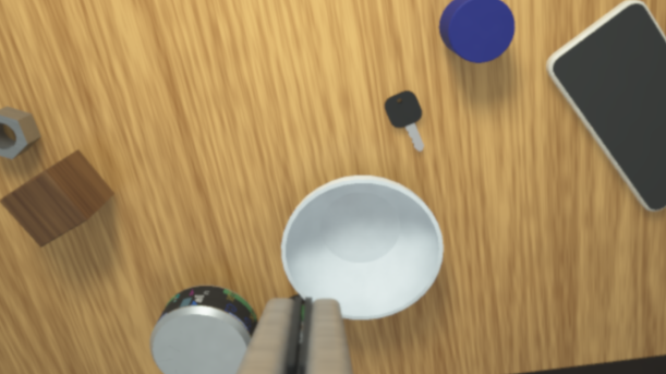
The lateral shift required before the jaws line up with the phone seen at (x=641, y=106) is 230 millimeters right.
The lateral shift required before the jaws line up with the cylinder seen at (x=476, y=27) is 98 millimeters right.
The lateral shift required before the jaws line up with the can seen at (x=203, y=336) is 100 millimeters left.
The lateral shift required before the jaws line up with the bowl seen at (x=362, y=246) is 29 millimeters right.
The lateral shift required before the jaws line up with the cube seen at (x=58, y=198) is 187 millimeters left.
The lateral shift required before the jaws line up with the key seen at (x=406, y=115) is 59 millimeters right.
